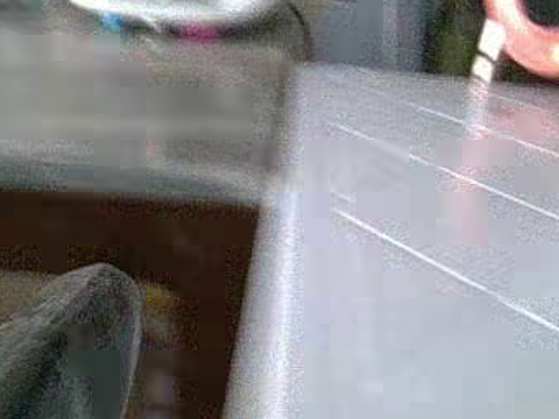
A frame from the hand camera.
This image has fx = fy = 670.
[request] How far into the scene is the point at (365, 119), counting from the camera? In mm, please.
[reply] 511
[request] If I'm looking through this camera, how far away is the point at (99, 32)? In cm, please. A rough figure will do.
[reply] 71
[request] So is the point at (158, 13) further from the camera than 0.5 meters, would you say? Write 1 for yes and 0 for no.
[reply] 1
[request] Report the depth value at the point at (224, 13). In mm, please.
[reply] 706
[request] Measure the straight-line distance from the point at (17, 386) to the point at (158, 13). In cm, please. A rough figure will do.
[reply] 69
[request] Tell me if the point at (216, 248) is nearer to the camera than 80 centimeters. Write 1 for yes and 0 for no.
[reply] 1
